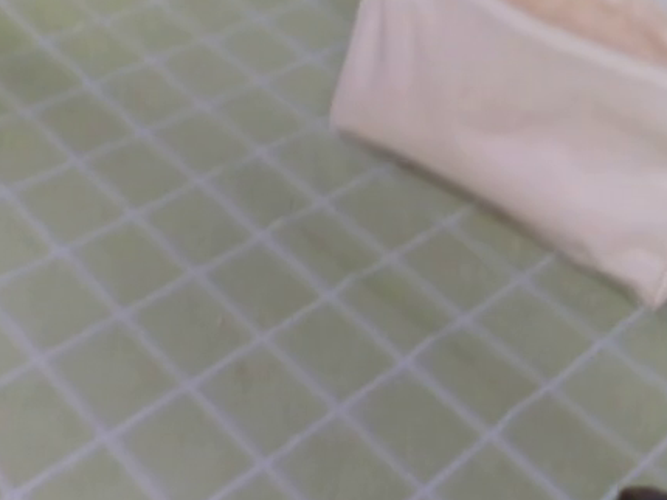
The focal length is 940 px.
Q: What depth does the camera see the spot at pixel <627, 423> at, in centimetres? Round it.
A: ~40 centimetres
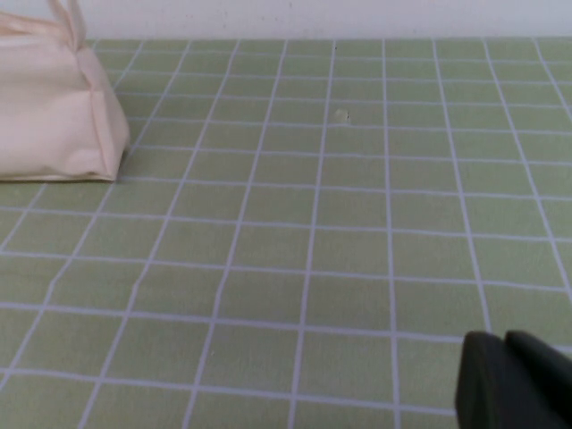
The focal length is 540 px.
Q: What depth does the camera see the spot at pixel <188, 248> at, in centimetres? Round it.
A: ~34 centimetres
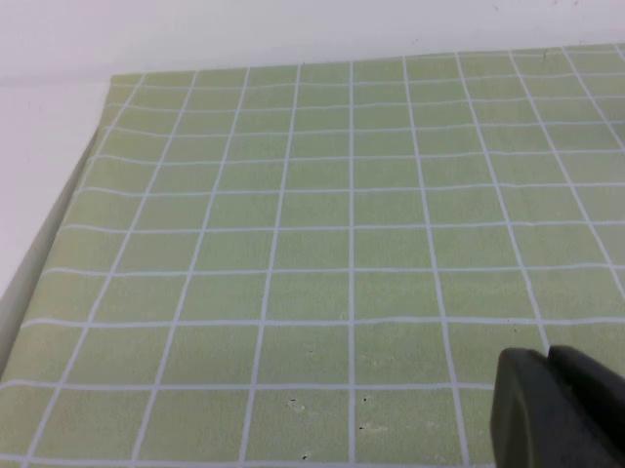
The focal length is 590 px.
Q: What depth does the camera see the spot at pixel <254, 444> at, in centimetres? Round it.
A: ~29 centimetres
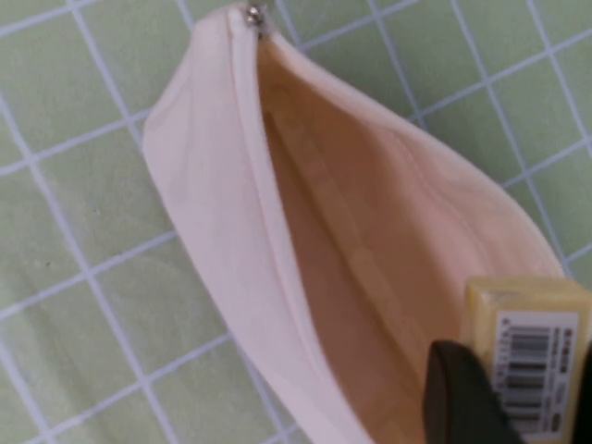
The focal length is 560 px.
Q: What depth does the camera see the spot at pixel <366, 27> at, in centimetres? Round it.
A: ~29 centimetres
